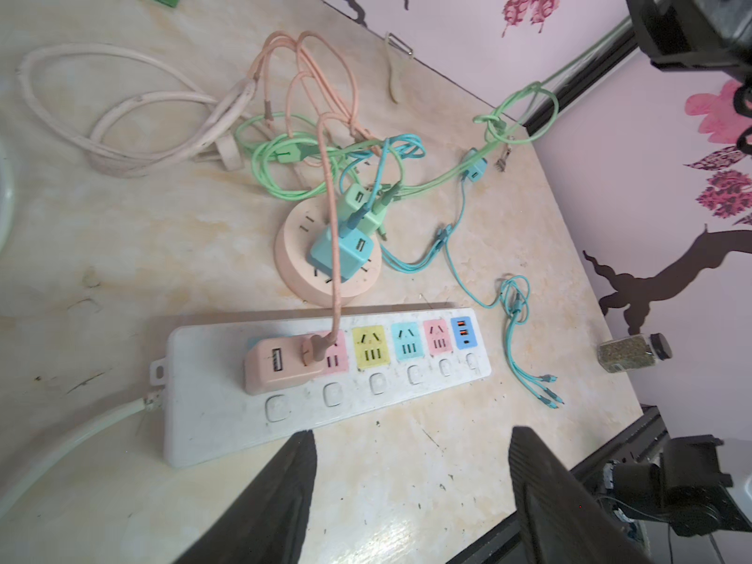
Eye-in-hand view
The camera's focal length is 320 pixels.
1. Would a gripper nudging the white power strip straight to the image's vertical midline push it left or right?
right
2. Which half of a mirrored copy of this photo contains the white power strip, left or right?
right
